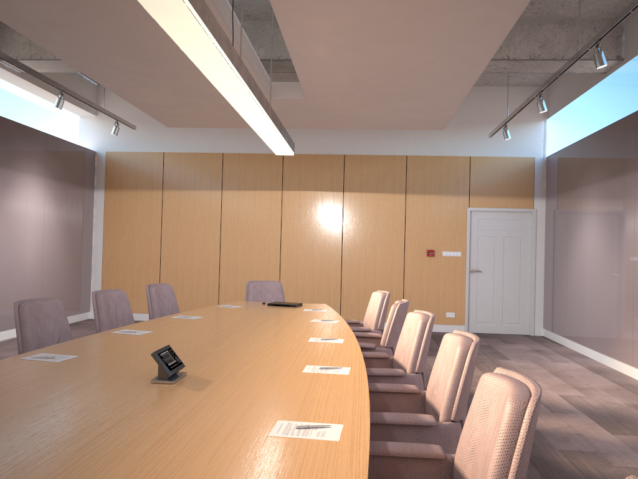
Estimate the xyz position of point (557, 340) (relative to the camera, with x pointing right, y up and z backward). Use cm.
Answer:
(376, -160, -872)

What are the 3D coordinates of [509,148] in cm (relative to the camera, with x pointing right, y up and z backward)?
(328, 157, -949)

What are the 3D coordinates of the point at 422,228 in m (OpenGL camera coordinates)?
(1.79, 0.19, -9.57)

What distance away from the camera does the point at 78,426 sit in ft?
6.03

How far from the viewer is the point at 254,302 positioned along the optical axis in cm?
622

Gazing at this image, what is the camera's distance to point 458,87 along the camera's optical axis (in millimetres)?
5793

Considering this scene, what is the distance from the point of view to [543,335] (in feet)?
30.8

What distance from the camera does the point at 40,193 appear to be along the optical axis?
8393 millimetres

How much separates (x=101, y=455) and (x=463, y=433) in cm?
122

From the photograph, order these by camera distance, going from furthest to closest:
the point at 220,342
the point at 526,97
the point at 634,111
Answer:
the point at 526,97 → the point at 634,111 → the point at 220,342

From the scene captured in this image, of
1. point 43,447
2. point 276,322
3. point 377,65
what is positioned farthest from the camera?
point 377,65

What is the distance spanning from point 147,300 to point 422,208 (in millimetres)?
5457

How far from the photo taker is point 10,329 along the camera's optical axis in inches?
305

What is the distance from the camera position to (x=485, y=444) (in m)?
1.82

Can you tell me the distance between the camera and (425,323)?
3.54 m

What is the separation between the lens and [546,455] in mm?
3763

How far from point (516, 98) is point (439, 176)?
186 centimetres

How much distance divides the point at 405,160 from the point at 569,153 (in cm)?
260

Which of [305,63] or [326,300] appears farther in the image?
[326,300]

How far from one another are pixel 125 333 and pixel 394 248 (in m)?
6.41

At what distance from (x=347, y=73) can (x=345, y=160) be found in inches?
168

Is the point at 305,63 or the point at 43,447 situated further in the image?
the point at 305,63

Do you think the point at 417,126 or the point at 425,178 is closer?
the point at 417,126
